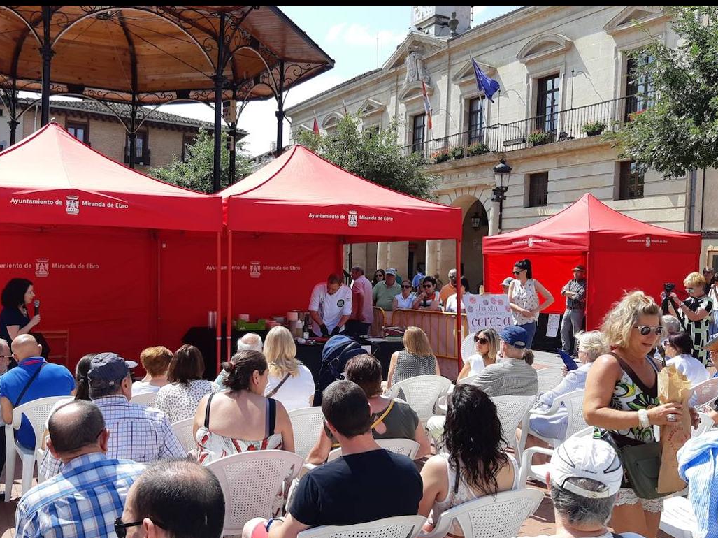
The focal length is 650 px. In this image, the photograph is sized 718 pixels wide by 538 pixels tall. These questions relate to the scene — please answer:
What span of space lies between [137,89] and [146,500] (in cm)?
1318

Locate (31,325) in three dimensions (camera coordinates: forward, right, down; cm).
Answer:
(682, -348, 61)

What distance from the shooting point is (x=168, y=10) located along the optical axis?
406 inches

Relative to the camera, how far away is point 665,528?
3.55m

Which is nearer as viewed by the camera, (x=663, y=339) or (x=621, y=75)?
(x=663, y=339)

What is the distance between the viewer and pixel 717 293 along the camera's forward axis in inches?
450

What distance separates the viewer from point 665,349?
6523mm

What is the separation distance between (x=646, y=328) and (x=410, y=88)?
89.7 feet

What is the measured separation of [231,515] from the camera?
3.38 meters

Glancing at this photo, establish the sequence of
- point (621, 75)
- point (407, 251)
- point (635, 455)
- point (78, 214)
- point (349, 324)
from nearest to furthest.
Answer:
point (635, 455), point (78, 214), point (349, 324), point (621, 75), point (407, 251)

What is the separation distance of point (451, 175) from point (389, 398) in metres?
23.5

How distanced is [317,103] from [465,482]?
3461 centimetres

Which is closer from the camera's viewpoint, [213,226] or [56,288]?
[213,226]

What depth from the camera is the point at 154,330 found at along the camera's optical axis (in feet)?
32.8

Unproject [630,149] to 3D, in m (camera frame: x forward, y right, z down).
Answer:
(13.31, 5.45, -2.41)

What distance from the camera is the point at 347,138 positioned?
2236 cm

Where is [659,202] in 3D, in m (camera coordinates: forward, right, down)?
(20.11, 9.10, -2.02)

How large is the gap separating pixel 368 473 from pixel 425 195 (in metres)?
22.1

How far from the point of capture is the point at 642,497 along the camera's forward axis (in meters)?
3.09

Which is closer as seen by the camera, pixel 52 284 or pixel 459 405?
pixel 459 405

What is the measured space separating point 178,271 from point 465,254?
20.7 metres

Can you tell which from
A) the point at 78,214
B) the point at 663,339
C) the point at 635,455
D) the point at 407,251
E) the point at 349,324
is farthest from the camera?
the point at 407,251

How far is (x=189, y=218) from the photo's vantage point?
6.86m
